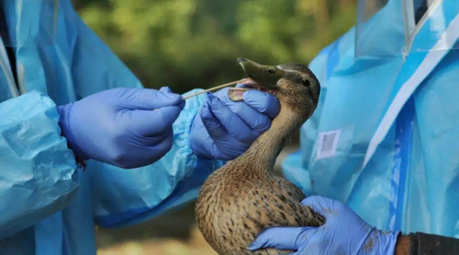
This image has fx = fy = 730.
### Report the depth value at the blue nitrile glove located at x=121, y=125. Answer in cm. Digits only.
95.9

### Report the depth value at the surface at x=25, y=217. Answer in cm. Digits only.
90.1

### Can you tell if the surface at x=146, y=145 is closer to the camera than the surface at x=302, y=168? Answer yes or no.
Yes.

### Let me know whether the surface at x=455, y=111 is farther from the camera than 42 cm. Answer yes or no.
Yes.

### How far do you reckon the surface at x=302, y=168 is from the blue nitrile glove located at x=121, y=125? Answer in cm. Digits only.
45.1

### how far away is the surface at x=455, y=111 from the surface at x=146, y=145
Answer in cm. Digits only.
42.3

